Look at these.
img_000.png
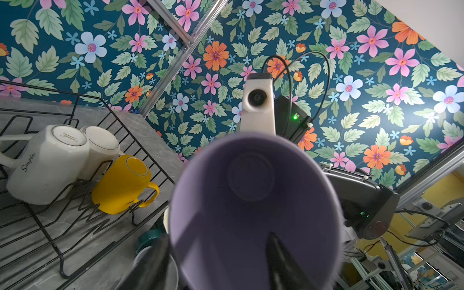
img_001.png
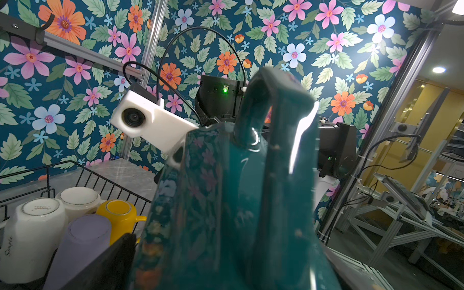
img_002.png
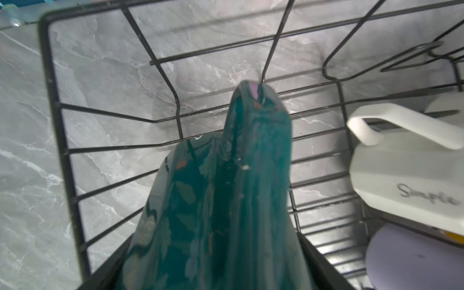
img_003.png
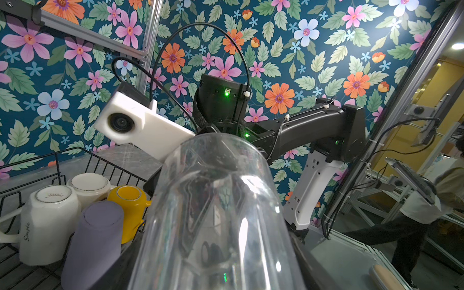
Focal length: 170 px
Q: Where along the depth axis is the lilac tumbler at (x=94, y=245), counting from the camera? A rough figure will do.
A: The lilac tumbler at (x=94, y=245) sits about 24 centimetres away.
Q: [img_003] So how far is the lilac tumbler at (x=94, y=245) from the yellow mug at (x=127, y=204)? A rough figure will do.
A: About 10 centimetres.
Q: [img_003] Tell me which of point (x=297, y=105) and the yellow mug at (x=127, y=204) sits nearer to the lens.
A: The yellow mug at (x=127, y=204) sits closer.
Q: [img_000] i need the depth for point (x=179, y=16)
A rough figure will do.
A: It's about 64 centimetres away.
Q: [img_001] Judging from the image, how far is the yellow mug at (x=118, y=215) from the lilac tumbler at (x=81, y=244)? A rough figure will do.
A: 11 centimetres or so.
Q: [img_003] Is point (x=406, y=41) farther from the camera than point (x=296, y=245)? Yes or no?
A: yes
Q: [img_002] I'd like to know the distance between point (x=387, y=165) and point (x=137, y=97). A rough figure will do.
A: Around 27 centimetres.
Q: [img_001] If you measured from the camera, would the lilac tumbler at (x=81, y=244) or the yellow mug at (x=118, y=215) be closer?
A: The lilac tumbler.
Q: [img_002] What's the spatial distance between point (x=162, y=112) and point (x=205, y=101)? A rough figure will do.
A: Looks like 5 centimetres.
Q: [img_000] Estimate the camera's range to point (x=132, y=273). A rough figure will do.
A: I'd say 6 centimetres.
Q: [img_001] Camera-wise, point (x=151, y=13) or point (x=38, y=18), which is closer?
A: It looks like point (x=38, y=18) is nearer.
